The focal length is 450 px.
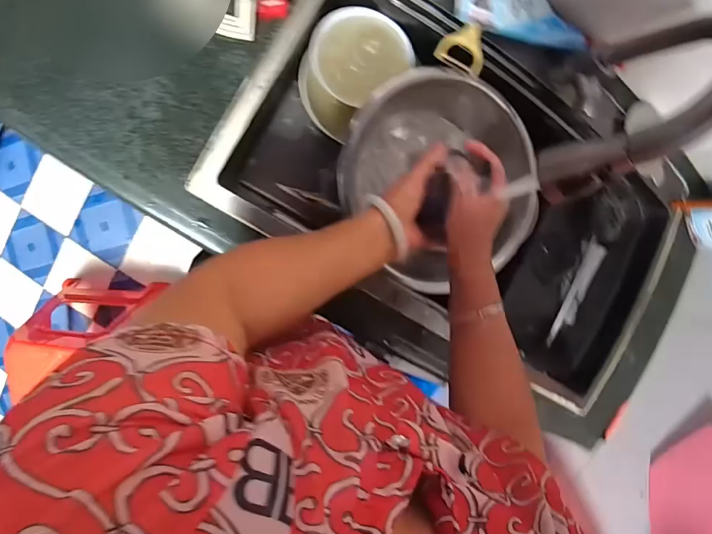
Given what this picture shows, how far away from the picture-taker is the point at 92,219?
112.1cm

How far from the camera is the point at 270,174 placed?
2.261 ft

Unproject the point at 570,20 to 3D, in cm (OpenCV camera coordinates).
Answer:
(31.2, -30.4, 48.5)

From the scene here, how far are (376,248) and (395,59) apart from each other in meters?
0.339

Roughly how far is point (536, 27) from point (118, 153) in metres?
0.558

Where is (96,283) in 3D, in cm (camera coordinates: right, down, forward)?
(-75.5, 6.6, 115.8)

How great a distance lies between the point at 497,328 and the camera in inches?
17.18

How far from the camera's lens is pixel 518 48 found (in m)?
0.540

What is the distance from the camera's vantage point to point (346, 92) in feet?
2.028

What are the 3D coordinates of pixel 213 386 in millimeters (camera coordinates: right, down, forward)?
(-69, 62, 213)

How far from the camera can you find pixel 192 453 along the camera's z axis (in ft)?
0.503

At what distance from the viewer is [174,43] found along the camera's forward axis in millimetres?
440

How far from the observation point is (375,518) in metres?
0.194

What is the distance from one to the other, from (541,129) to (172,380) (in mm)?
609

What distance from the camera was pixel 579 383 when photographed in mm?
683
